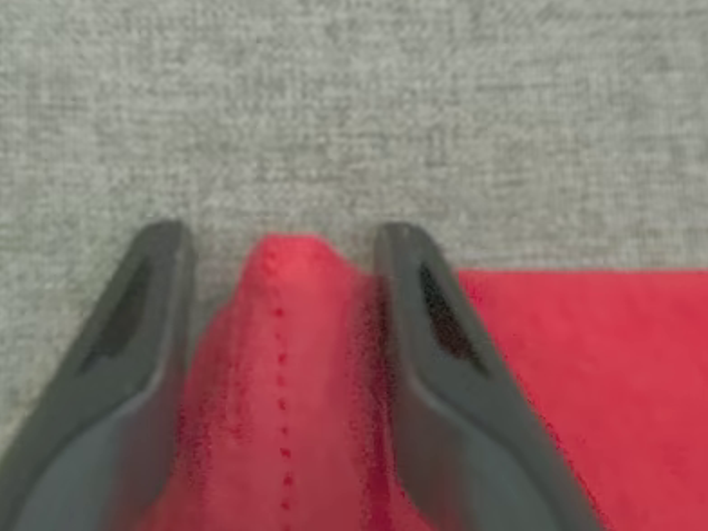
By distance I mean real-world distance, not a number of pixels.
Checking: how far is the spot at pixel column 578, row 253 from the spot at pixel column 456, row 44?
0.027 meters
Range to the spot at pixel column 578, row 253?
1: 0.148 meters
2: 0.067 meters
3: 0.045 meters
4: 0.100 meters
4
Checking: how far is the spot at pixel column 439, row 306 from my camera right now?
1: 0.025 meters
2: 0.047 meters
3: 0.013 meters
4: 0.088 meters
4
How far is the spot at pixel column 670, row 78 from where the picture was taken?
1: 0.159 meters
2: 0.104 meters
2
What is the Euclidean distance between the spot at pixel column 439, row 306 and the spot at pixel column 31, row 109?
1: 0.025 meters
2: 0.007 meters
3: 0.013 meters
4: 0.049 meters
4
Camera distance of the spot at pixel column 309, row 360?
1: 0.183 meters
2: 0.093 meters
2
